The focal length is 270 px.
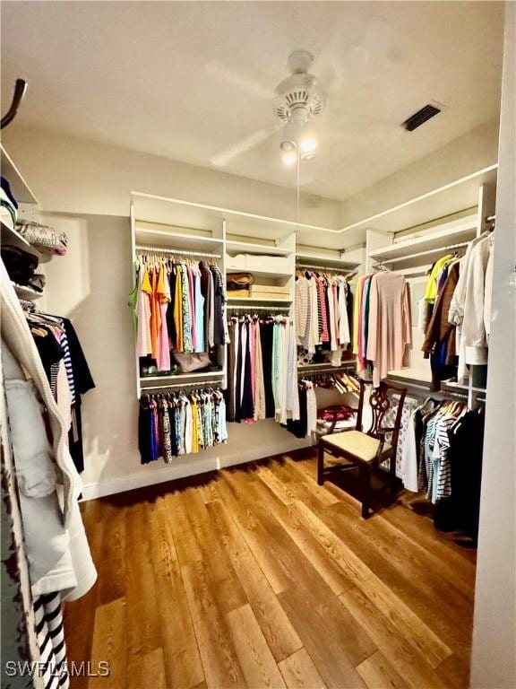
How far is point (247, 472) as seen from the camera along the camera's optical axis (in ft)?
8.34

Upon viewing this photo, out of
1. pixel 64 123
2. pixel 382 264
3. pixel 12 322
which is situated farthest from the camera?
pixel 382 264

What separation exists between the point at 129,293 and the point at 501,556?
2567mm

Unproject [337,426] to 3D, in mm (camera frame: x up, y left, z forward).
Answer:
(-802, -776, 2617)

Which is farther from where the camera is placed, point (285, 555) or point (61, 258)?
point (61, 258)

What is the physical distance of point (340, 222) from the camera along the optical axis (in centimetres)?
312

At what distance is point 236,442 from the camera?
2707 mm

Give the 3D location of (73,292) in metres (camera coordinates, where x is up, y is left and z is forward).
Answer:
(0.40, 1.44, 2.08)

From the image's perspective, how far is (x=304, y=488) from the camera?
7.52 feet

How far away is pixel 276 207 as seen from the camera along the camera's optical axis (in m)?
2.77

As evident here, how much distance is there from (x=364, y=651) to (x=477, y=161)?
298 cm

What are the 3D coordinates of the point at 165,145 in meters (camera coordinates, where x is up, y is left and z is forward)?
(1.56, 0.73, 2.11)

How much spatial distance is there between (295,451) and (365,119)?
9.70 feet

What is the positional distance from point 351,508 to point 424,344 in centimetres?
134

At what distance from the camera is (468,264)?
168cm

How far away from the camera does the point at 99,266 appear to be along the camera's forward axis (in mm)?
2135

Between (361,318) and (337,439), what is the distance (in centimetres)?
111

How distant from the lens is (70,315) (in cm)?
208

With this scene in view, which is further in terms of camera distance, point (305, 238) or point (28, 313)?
point (305, 238)

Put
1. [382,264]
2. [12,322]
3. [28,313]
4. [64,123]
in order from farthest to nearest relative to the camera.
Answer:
[382,264]
[64,123]
[28,313]
[12,322]

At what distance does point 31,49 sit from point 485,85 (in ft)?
8.13

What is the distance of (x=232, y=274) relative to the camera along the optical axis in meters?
2.38

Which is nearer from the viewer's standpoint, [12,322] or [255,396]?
[12,322]
